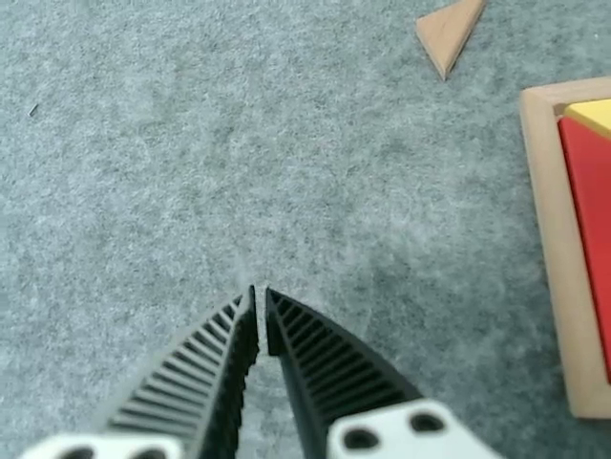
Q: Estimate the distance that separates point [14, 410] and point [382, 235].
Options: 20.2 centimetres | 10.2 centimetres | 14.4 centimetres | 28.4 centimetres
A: 20.2 centimetres
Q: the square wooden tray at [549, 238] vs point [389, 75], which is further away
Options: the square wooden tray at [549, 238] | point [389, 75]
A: point [389, 75]
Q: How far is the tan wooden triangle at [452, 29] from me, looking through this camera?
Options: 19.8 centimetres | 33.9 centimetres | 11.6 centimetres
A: 19.8 centimetres
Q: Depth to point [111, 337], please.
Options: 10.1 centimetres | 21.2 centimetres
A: 21.2 centimetres
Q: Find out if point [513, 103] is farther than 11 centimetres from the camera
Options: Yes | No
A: Yes
